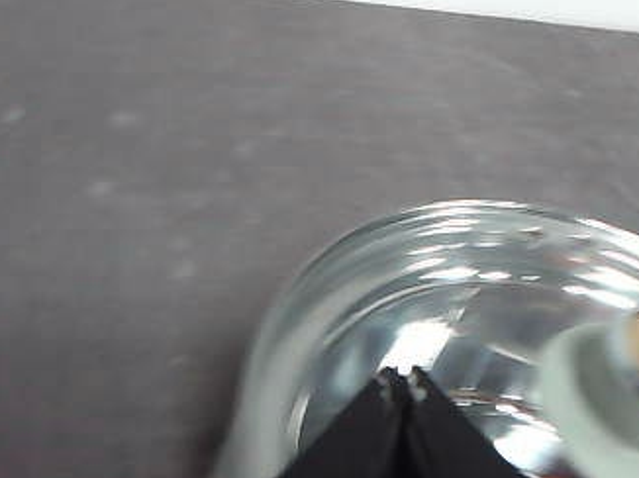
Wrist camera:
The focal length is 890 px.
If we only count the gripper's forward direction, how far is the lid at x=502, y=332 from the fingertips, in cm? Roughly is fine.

23 cm

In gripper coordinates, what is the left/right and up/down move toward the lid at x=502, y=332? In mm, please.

Right: 44 mm; down: 110 mm

